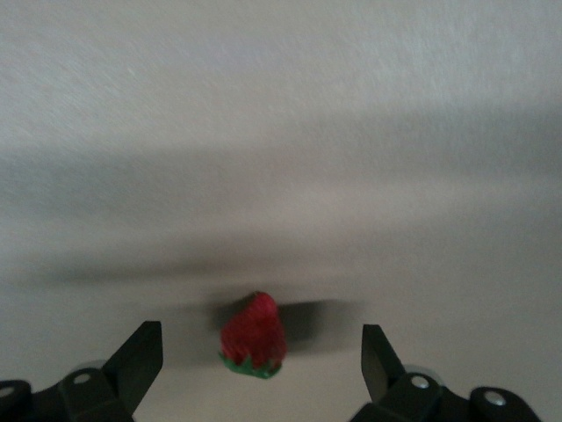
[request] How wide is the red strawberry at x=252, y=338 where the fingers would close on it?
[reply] 3 cm.
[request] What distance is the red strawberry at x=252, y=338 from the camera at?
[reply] 15 cm.
